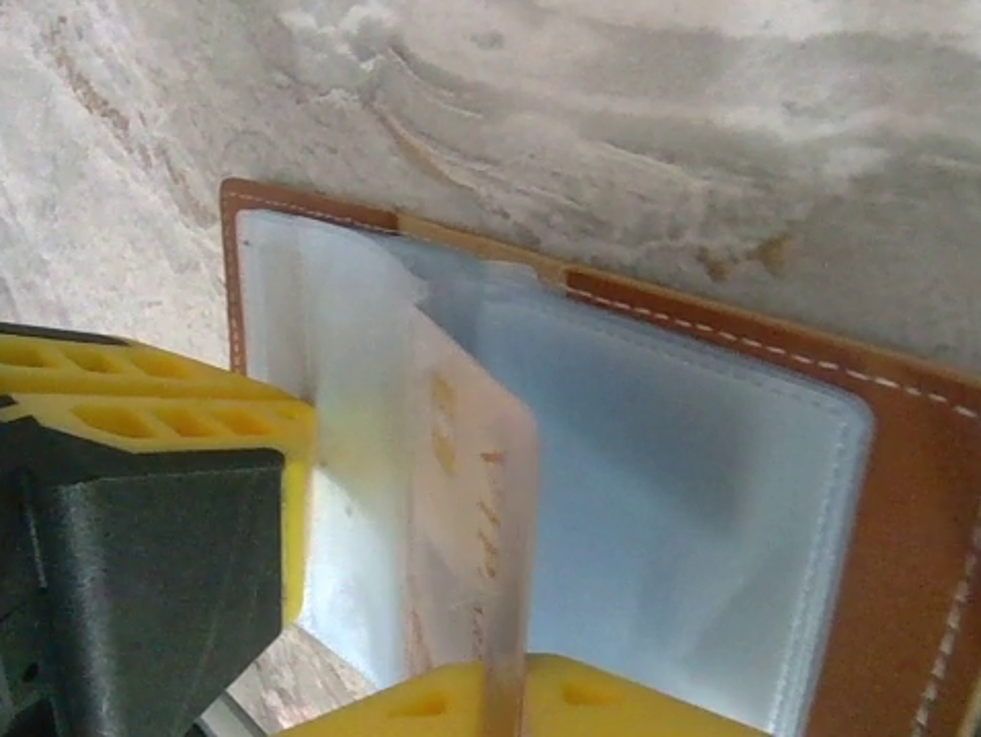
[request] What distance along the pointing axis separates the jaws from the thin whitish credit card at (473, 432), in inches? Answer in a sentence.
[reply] That'd be 0.7 inches.
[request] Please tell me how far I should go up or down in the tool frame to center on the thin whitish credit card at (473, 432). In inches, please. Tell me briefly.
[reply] Target offset 1.0 inches up.
